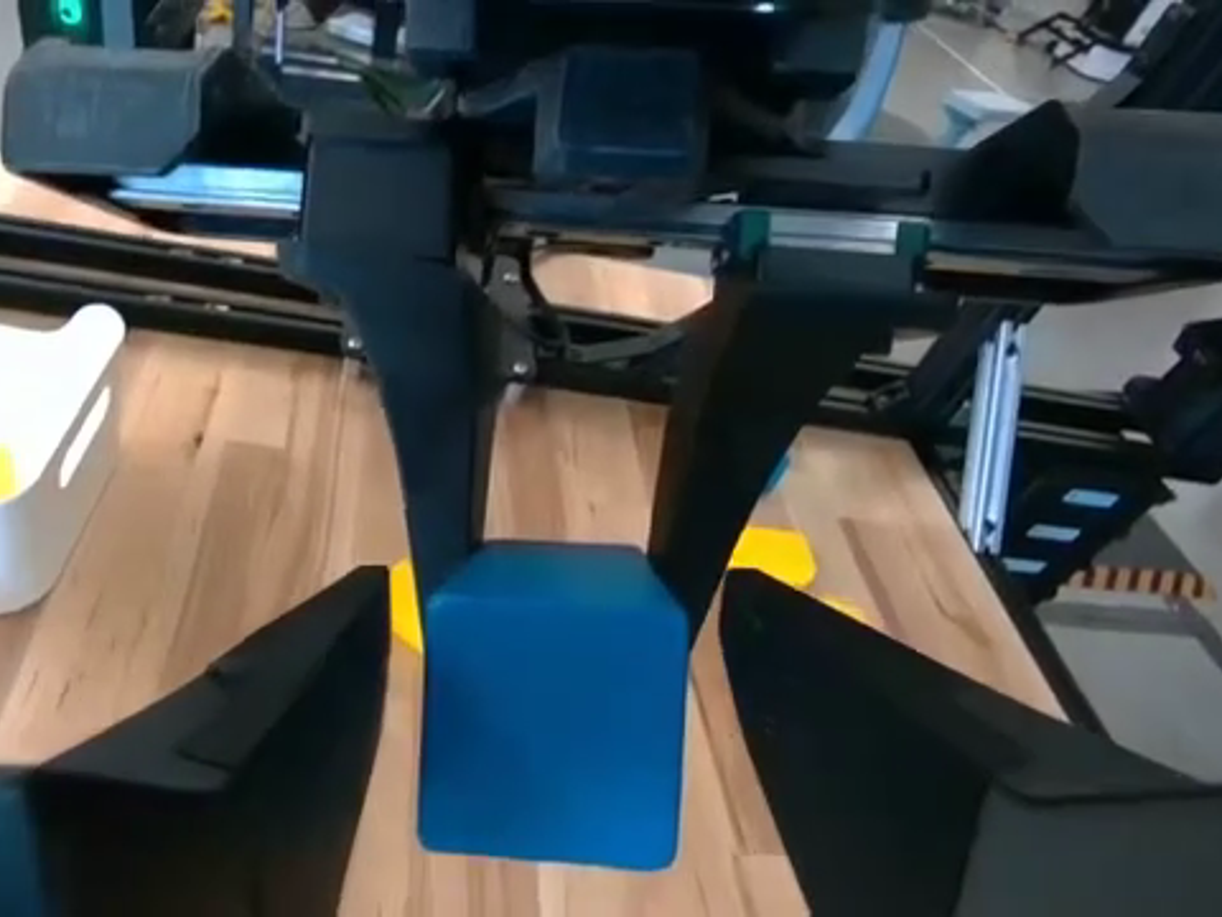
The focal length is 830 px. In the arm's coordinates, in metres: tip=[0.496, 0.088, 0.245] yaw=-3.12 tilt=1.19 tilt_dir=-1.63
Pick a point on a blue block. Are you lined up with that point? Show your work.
Blue block: at (553, 709)
Going straight down, the gripper lands at: (565, 621)
Offset right in the image: about 0.001 m
Offset up in the image: about -0.008 m
Image right, in the arm's axes = (cos(yaw), sin(yaw)) = (cos(-3.12), sin(-3.12)) = (-1.000, -0.022)
Image up, in the arm's axes = (-sin(yaw), cos(yaw)) = (0.022, -1.000)
Move = offset right * image right + offset up * image up = 0.001 * (-1.000, -0.022) + (-0.008) * (0.022, -1.000) = (-0.001, 0.008) m
New position = tip + move = (0.496, 0.088) + (-0.001, 0.008) = (0.495, 0.096) m
Length of the move = sqrt((-0.001)^2 + 0.008^2) = 0.008 m
Lined up (within 0.02 m)? 0.008 < 0.02, so yes
